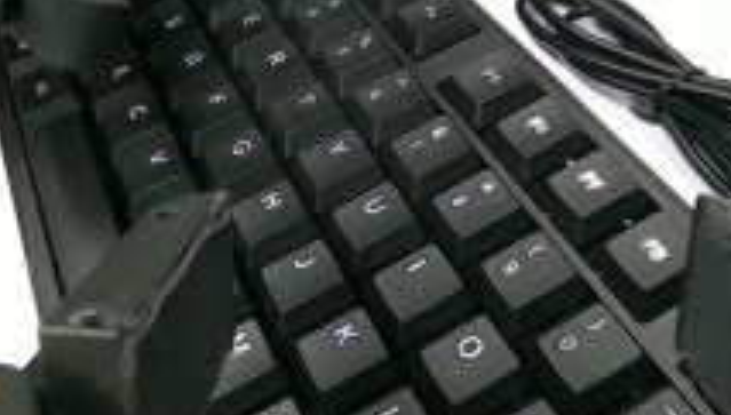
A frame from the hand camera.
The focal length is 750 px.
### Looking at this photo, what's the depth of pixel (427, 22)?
19 centimeters

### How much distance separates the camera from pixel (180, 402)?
7 centimeters

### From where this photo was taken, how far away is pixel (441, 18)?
19 centimeters

